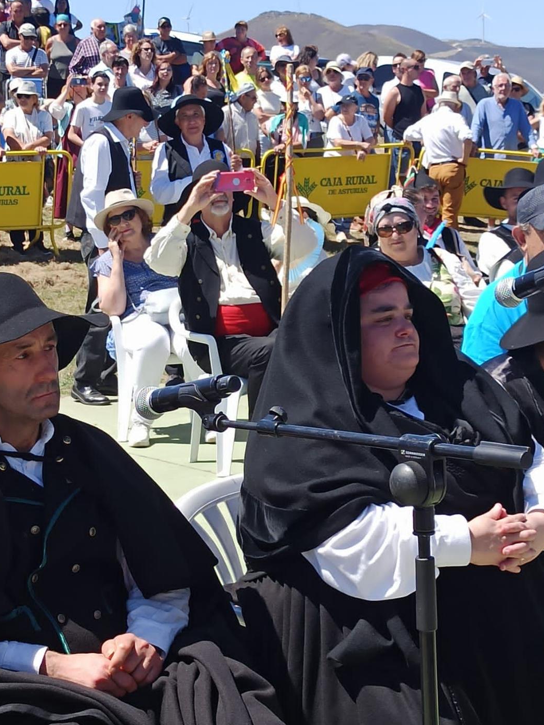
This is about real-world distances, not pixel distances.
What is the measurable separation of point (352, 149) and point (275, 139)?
1.39 m

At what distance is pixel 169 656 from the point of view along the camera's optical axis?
9.49 feet

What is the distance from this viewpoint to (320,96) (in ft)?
57.5

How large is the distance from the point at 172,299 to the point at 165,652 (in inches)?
187

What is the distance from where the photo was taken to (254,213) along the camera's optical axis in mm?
14136

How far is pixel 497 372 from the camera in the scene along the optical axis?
3567mm

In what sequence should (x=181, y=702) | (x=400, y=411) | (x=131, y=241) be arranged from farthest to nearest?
1. (x=131, y=241)
2. (x=400, y=411)
3. (x=181, y=702)

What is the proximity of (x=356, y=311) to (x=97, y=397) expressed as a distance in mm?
5564

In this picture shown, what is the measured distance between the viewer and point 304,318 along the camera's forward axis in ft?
10.1

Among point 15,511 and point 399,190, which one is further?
point 399,190

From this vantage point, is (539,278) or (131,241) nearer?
(539,278)

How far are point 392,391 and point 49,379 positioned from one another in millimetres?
926

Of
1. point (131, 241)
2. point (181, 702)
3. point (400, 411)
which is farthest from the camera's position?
point (131, 241)

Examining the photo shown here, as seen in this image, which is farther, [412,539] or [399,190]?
[399,190]

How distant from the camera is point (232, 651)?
2903 mm

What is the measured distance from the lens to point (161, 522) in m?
3.01

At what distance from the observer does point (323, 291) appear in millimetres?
3076

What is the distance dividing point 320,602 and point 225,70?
13.2m

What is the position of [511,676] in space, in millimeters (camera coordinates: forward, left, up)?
(2903, -595, -782)

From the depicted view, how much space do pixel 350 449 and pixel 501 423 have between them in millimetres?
502

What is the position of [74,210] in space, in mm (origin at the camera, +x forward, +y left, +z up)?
(10238, 1728, 1329)

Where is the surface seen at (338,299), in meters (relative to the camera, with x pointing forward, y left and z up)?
(3.06, -0.17, 0.16)

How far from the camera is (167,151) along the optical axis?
30.2ft
